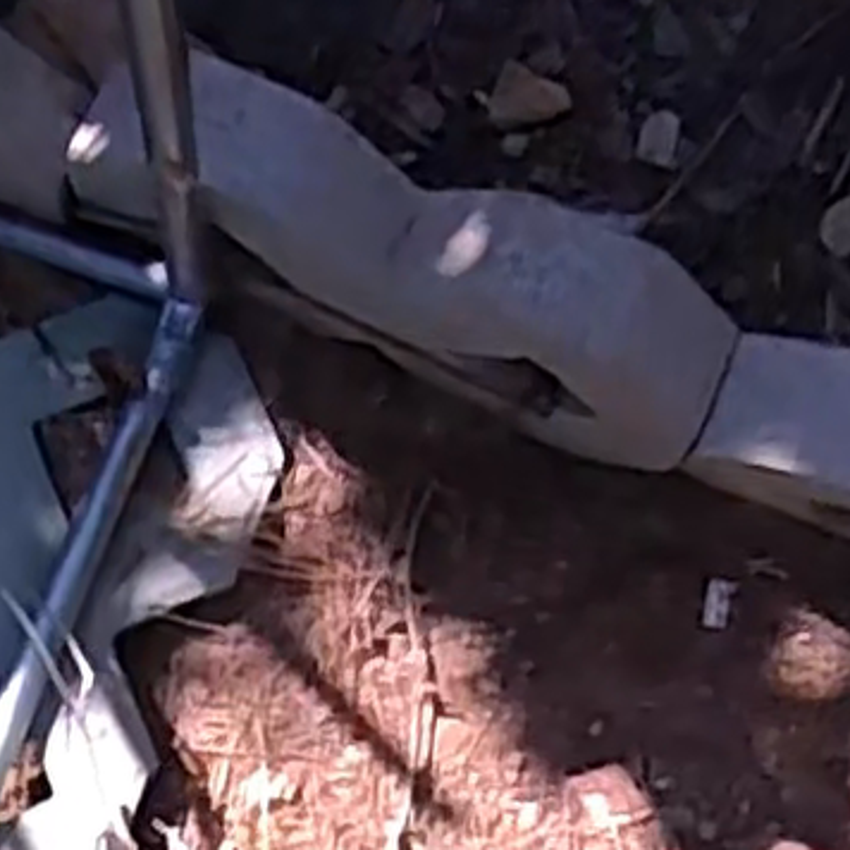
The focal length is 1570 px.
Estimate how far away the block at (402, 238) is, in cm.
90.2
